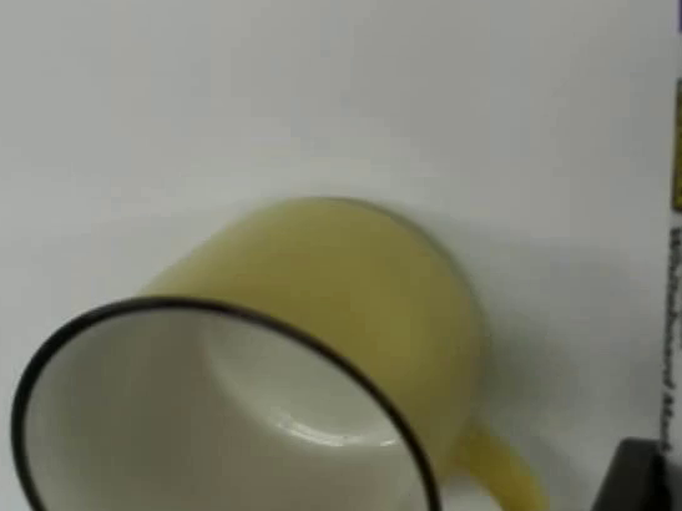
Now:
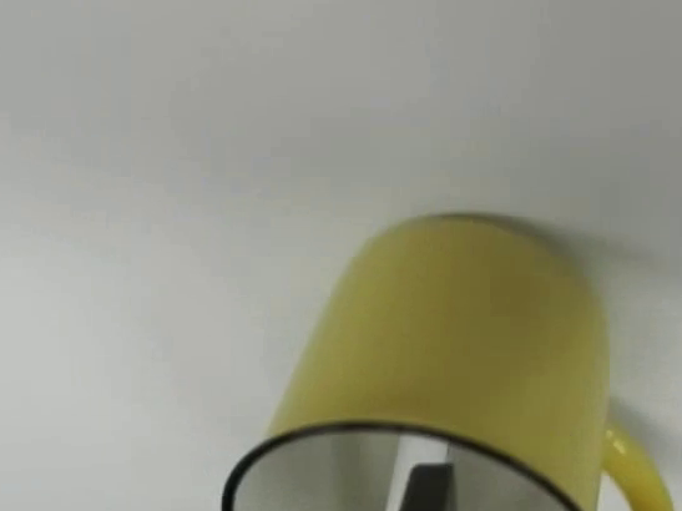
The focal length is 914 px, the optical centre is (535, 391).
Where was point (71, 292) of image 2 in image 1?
out of view
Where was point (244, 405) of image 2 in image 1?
hidden
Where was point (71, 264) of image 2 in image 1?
out of view
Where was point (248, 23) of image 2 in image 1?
out of view
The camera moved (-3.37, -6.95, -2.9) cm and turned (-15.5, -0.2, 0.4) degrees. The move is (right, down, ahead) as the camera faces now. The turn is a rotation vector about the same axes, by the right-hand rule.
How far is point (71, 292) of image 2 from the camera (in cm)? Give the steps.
Same point in image 1: out of view, so can't triangulate
Depth by eye ≈ 29.6 cm
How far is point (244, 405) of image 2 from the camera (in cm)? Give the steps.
Same point in image 1: hidden, so can't triangulate
Depth by eye ≈ 32.9 cm
